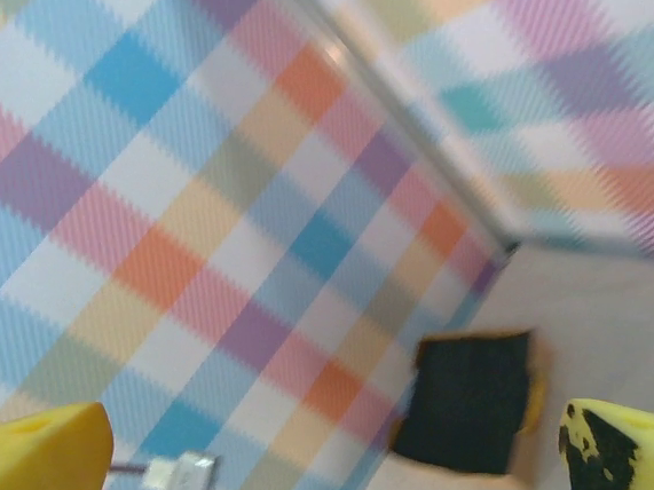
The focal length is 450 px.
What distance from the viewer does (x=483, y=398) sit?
0.631 meters

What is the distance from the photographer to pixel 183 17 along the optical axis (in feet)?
1.914

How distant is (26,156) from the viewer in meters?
0.520

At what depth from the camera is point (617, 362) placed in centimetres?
57.4

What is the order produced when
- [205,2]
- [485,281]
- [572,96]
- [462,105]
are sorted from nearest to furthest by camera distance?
[572,96]
[205,2]
[462,105]
[485,281]

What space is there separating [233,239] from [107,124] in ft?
0.710

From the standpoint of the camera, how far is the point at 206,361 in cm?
64.1

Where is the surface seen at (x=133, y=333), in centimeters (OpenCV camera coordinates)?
(-25.7, 11.8, 59.2)

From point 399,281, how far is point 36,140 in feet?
1.864

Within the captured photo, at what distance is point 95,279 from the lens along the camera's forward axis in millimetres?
565

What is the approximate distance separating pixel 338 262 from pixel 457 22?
0.376 metres

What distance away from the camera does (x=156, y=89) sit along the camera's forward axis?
0.578 metres

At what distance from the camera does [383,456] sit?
0.812 metres

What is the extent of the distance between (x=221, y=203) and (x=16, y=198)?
0.241 metres

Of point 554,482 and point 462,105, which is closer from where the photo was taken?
point 554,482

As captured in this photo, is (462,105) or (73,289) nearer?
(73,289)

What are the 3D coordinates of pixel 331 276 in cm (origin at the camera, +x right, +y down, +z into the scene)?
(0.7, 5.1, 72.5)

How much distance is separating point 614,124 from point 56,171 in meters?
0.654

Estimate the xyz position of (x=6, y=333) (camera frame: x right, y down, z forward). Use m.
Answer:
(-0.380, 0.105, 0.526)

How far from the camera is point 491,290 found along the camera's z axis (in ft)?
2.662

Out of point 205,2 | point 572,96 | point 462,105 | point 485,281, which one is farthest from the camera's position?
point 485,281

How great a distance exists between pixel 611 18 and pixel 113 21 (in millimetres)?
543
